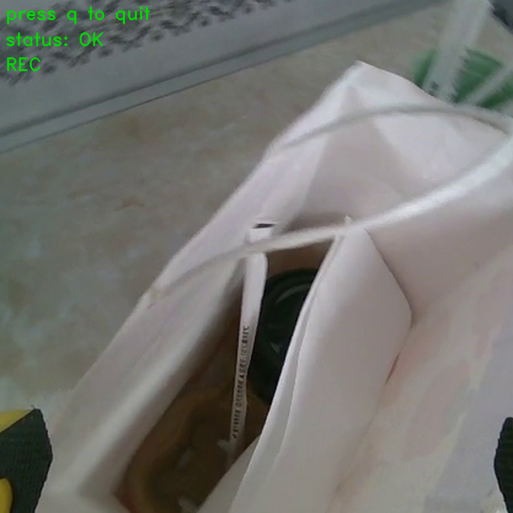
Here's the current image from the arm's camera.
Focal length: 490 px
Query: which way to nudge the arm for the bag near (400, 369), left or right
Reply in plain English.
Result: Looks like right.
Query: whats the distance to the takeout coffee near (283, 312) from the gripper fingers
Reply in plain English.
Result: Looks like 224 mm.
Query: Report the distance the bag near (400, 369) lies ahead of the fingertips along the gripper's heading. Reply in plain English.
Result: 178 mm along the approach axis.
